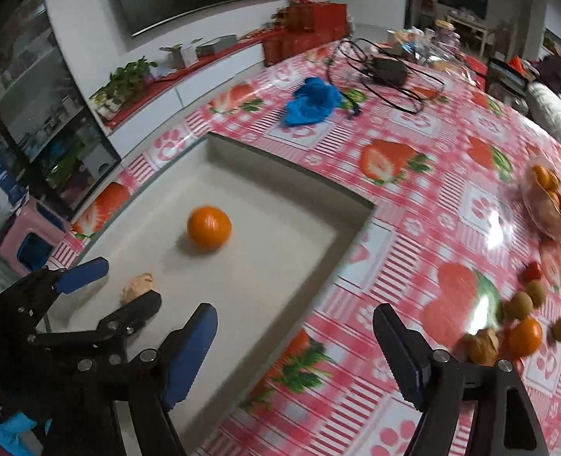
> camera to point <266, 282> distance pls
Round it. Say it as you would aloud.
Eighteen centimetres
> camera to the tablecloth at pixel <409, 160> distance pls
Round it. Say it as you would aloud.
Twenty-four centimetres
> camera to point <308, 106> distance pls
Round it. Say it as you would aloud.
Thirty-one centimetres
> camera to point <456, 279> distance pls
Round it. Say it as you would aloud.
Sixteen centimetres
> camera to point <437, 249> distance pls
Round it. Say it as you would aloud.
Eighteen centimetres
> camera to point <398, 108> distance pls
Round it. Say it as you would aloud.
Thirty centimetres
